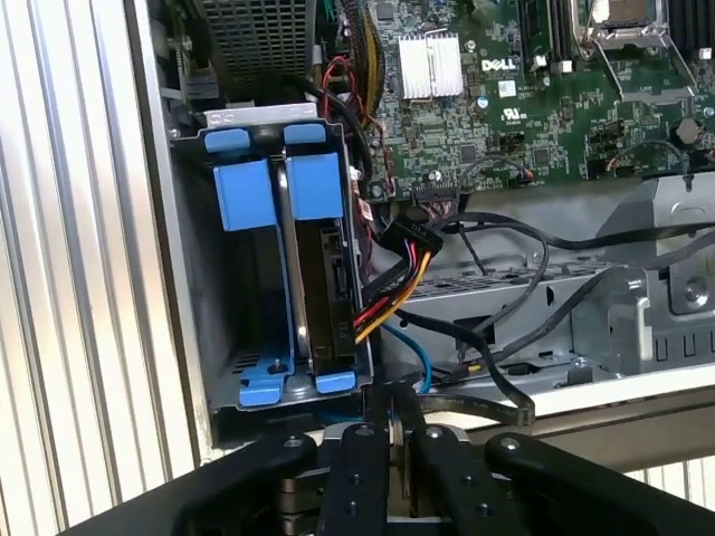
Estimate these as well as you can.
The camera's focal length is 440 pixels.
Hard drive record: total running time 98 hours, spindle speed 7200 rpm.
> If I'm looking through this camera, how far away is the surface at (78, 348)? Reply in plain English.
It's 324 millimetres away.
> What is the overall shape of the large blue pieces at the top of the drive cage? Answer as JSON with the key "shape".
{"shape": "rectangular"}
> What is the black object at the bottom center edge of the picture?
It is the robot's gripper.
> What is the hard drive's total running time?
98 hours
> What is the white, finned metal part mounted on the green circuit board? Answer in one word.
Heatsink
